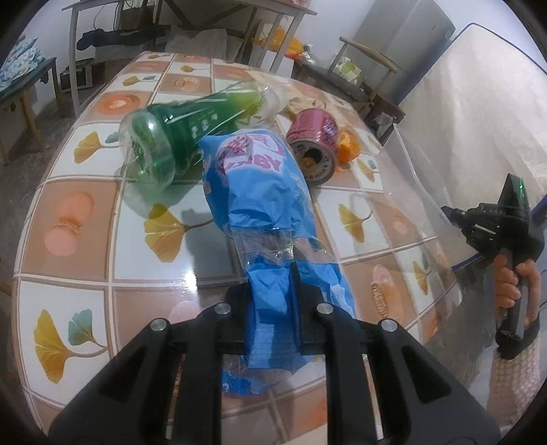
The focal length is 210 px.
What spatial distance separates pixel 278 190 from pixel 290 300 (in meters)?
0.055

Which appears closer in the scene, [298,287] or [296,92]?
[298,287]

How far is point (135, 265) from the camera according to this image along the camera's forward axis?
0.124 metres

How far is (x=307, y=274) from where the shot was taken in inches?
4.05

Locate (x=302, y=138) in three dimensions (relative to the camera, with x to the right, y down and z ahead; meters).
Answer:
(0.027, -0.077, 0.193)

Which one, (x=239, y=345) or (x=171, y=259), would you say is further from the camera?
(x=171, y=259)

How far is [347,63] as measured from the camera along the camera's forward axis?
1.499m

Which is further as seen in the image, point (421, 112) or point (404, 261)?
point (421, 112)

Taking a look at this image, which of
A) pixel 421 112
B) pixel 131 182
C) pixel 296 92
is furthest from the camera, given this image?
pixel 421 112

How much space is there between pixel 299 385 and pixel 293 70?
75.97 inches

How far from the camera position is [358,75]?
141.8 cm

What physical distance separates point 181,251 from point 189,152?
0.246 feet

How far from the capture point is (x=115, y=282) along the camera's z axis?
0.110m

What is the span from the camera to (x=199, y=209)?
6.77 inches

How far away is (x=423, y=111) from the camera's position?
1.275m

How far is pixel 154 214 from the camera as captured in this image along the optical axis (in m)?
0.152

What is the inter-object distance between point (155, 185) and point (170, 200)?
25 mm

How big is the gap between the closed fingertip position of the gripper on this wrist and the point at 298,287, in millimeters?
43

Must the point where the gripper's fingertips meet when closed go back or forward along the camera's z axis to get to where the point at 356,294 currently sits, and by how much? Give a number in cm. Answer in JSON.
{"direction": "forward", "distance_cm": 5.1}

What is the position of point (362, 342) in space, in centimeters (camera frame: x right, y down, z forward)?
(3.2, 4.5, 6.2)

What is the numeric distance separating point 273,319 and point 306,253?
0.129ft

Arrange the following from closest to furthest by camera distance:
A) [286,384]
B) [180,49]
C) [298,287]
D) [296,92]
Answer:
[298,287]
[286,384]
[296,92]
[180,49]

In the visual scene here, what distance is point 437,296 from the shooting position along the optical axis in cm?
22.7

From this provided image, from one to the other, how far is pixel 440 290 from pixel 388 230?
14.2 centimetres

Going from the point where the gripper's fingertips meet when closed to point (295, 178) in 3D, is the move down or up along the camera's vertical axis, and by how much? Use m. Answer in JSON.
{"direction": "up", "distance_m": 0.057}

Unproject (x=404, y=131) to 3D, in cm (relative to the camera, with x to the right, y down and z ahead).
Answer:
(113.8, -75.1, 146.6)

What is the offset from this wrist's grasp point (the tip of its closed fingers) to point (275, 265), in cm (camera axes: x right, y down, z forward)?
(0.1, -1.1, -2.6)
